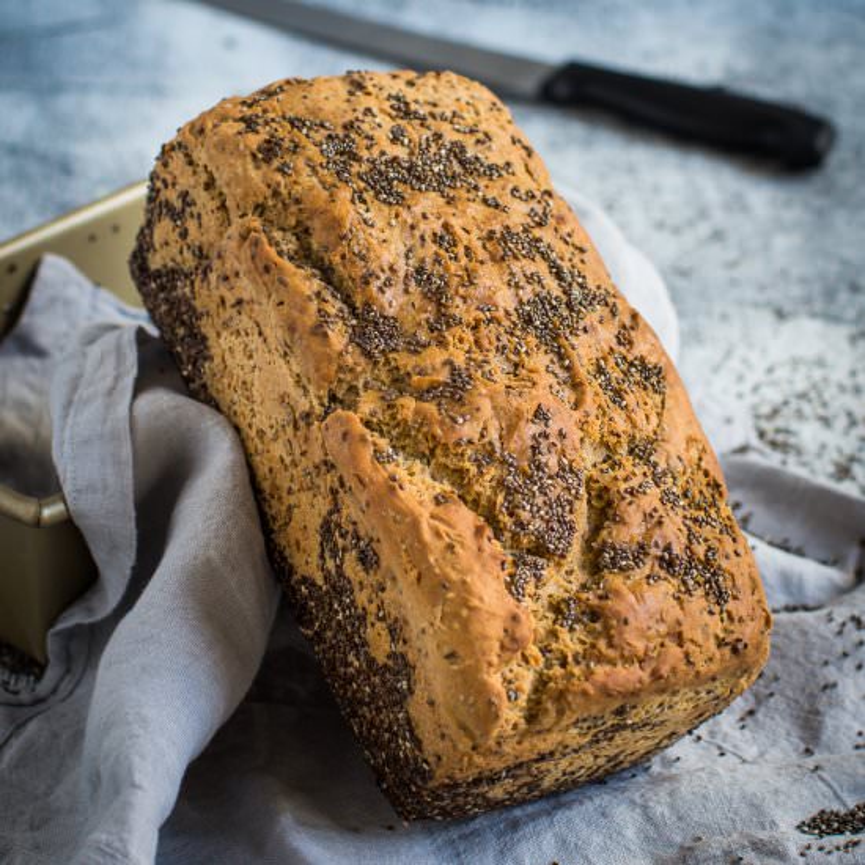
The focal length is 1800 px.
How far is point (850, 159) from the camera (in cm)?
78.7
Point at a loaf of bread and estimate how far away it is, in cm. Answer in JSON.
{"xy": [453, 438], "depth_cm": 42.5}
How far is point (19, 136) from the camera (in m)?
0.751
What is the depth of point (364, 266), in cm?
44.0
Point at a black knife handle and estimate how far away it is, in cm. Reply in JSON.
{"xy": [699, 114], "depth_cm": 78.0}
